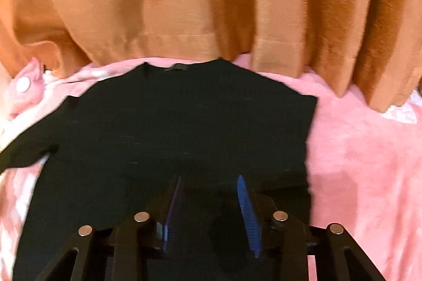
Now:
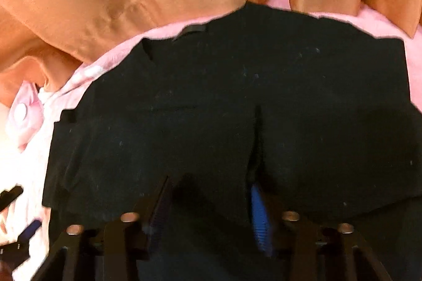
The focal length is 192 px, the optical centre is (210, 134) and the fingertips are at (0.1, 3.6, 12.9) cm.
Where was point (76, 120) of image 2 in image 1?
[76, 107]
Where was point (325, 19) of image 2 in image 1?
[268, 79]
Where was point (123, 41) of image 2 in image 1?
[129, 59]
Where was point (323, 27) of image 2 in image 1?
[267, 84]
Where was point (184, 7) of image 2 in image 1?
[178, 49]
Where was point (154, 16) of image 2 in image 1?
[156, 48]
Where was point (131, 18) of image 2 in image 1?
[140, 44]
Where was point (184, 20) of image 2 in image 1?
[175, 58]
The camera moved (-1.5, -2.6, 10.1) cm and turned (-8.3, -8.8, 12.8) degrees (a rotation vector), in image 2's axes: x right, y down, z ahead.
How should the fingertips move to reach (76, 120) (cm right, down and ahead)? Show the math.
In image 1: (76, 107)
Lens distortion: too large to triangulate
Depth ≈ 25.2 cm
Right of the camera ≈ -21.6 cm
Down from the camera ≈ -2.3 cm
Offset = (right, down, depth) - fingertips = (-21.6, -2.3, 25.2) - (0.1, 3.6, 12.9) = (-21.7, -5.9, 12.3) cm
Between the fingers? no
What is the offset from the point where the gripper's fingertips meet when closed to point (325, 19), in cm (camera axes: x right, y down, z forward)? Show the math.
In image 1: (268, 79)
Lens distortion: too large to triangulate
Depth ≈ 14.0 cm
Right of the camera ≈ 11.5 cm
Down from the camera ≈ -11.5 cm
Offset = (right, down, depth) - fingertips = (11.5, -11.5, 14.0) - (0.1, 3.6, 12.9) = (11.4, -15.1, 1.1) cm
Between the fingers? no
